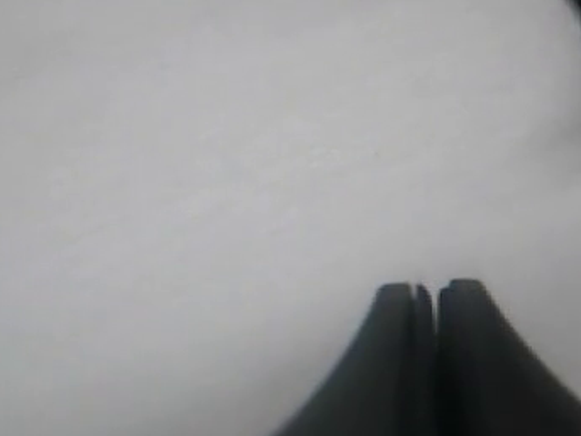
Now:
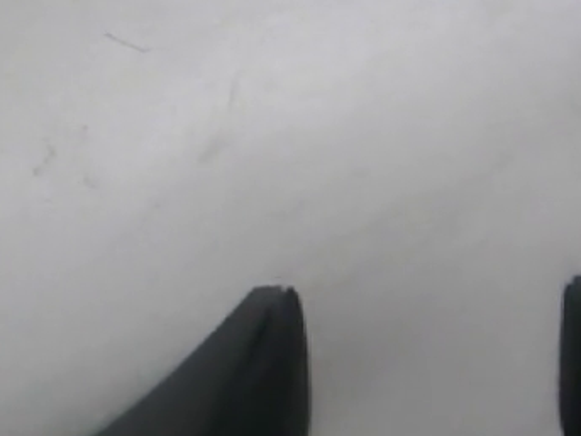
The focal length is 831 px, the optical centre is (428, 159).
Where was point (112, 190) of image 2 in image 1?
out of view
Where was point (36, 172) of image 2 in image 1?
out of view
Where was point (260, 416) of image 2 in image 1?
on the gripper
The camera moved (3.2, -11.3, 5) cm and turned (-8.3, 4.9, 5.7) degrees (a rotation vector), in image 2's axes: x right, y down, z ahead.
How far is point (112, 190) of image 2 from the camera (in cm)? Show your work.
In image 1: out of view, so can't triangulate
Depth by eye ≈ 21.1 cm
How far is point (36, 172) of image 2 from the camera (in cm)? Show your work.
In image 1: out of view, so can't triangulate
Depth by eye ≈ 20.8 cm
